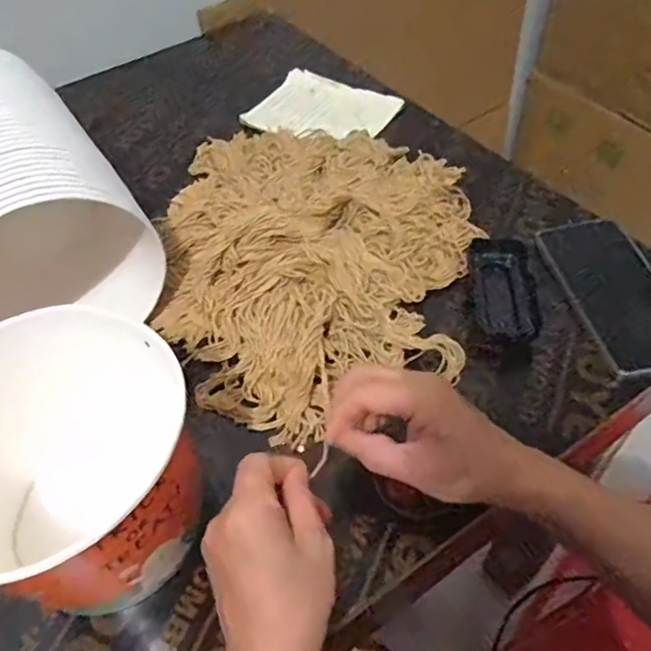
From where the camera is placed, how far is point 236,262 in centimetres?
51.2

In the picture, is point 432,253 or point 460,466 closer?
point 460,466

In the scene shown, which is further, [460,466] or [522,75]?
[522,75]

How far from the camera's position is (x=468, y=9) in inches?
51.08

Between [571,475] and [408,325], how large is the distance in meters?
0.17

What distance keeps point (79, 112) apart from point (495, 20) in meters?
0.93

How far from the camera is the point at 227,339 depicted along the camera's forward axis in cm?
48.9

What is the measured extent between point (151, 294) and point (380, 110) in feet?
1.28

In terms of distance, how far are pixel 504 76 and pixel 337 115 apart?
32.83 inches

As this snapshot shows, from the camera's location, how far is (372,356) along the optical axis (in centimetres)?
46.9

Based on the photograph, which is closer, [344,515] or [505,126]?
[344,515]

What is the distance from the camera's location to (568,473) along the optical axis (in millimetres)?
370

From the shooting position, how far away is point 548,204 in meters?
0.56

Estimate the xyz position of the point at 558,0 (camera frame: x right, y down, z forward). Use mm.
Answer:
(489, -685, 1223)

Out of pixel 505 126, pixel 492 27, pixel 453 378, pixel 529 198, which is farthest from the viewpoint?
pixel 505 126

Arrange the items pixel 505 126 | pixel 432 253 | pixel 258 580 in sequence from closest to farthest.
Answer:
pixel 258 580 < pixel 432 253 < pixel 505 126

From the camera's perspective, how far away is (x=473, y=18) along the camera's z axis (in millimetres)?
1298

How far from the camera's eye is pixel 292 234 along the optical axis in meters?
0.51

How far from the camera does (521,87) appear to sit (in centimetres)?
134.9

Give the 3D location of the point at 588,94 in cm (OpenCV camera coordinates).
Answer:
(55.7, -49.1, 124.0)

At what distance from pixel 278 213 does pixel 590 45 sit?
3.393 ft

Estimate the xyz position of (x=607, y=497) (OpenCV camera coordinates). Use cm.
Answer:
(17.2, 10.5, 36.4)

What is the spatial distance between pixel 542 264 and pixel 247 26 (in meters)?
0.58
